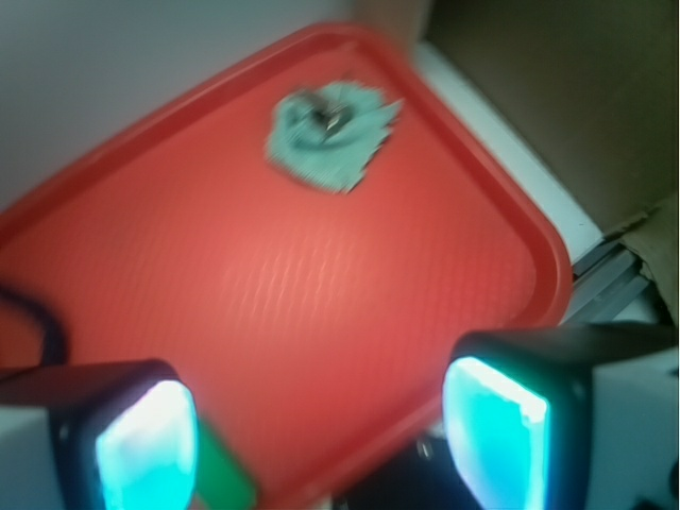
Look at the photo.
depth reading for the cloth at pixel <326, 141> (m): 0.264
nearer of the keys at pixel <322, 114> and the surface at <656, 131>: surface at <656, 131>
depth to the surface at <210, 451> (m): 0.210
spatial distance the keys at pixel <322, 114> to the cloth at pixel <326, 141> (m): 0.022
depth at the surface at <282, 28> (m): 0.288
